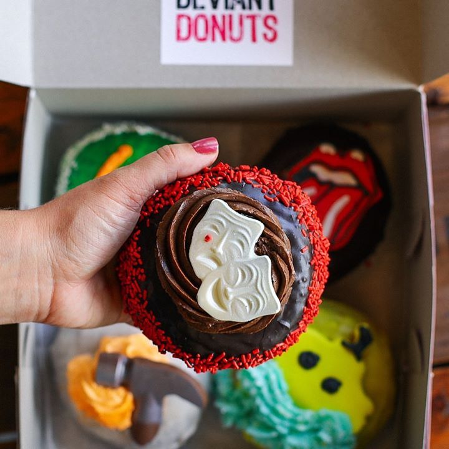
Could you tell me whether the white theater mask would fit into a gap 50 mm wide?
yes
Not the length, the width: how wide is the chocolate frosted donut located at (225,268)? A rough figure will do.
93 mm
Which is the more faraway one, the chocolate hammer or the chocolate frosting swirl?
the chocolate hammer
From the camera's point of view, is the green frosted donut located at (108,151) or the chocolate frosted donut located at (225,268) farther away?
the green frosted donut
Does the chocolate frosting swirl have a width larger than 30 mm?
yes
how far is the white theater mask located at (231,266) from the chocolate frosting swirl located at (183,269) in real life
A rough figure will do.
22 mm
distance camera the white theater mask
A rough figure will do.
362 mm
